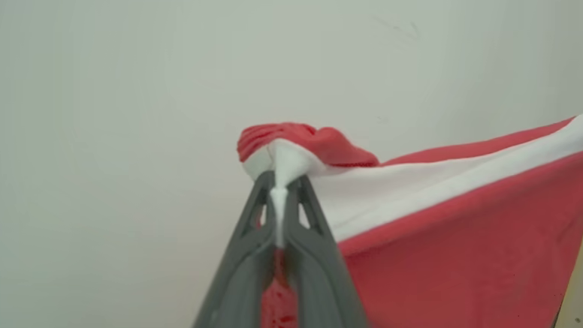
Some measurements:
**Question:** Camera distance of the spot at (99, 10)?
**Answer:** Approximately 22.6 centimetres.

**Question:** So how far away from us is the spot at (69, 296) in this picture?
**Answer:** Approximately 25.4 centimetres.

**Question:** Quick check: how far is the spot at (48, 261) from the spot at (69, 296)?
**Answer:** Approximately 3.3 centimetres.

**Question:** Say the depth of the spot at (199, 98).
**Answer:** Approximately 28.8 centimetres.

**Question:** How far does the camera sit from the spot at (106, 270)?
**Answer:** Approximately 26.8 centimetres.

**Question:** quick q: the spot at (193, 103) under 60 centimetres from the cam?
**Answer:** Yes.

